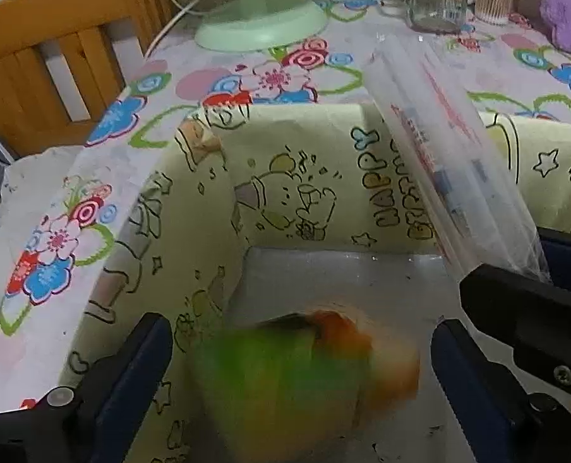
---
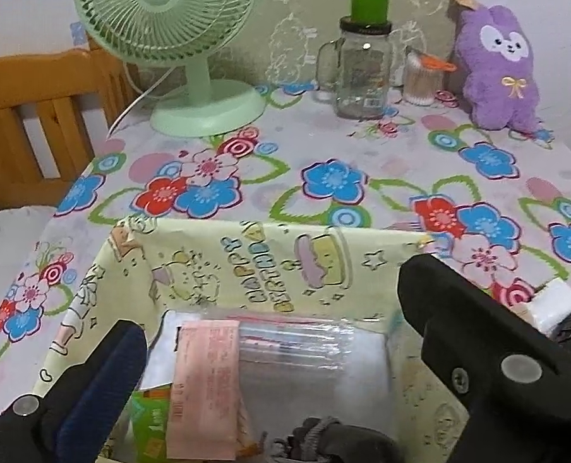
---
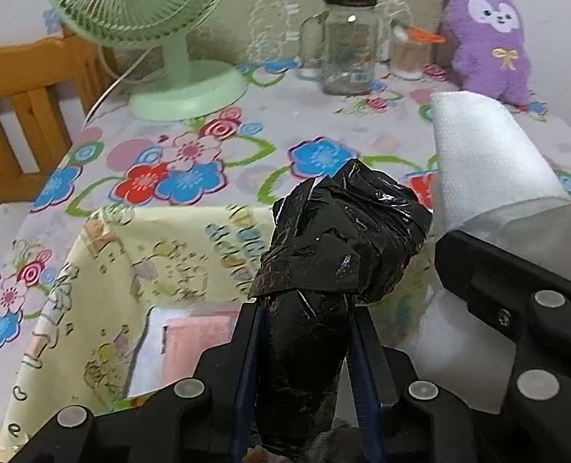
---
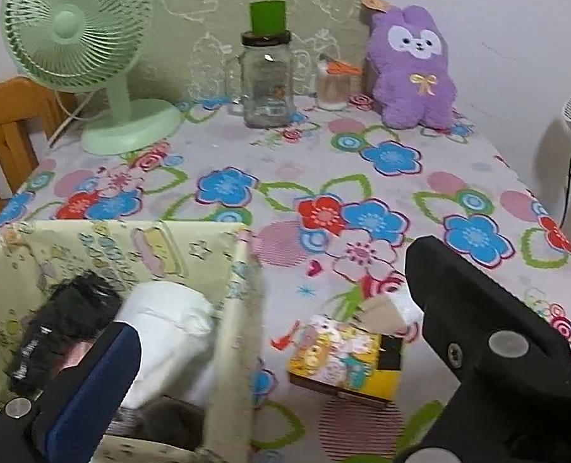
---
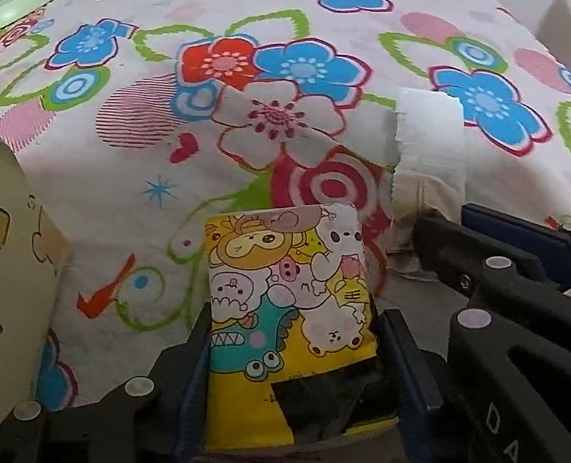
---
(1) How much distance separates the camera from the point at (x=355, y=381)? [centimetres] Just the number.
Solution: 10
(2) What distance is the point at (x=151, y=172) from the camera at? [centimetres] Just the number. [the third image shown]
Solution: 40
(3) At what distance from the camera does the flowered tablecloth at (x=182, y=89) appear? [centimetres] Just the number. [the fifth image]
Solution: 21
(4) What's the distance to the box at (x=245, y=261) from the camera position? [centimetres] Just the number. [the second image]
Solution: 24
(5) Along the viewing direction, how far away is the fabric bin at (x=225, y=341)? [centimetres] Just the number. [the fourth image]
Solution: 18
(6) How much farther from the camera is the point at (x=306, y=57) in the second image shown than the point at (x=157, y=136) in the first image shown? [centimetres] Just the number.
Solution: 29
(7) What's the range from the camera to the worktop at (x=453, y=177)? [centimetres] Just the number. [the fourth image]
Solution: 46
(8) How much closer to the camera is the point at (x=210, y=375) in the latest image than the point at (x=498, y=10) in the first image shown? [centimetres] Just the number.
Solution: 34
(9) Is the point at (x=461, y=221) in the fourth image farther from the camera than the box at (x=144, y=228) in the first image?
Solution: Yep.
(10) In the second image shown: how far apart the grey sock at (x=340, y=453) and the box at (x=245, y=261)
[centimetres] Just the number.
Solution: 13
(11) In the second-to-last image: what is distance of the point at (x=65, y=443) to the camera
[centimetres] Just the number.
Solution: 7
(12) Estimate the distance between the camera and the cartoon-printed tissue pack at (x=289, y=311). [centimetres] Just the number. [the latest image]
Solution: 11
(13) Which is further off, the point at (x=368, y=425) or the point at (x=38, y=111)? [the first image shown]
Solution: point at (x=38, y=111)
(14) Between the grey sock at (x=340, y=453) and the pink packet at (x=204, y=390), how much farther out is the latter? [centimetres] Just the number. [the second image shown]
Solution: 5
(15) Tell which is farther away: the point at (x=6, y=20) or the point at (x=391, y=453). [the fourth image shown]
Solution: point at (x=6, y=20)
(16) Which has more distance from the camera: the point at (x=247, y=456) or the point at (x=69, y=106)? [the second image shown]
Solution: point at (x=69, y=106)
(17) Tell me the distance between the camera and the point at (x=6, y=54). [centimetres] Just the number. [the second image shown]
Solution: 58
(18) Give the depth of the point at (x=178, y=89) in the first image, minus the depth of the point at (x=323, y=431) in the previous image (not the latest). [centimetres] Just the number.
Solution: 14
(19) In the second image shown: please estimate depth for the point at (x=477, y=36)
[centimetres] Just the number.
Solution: 50
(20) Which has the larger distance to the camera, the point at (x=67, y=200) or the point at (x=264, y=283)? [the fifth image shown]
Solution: point at (x=67, y=200)
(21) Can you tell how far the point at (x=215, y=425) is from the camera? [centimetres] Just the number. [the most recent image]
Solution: 9
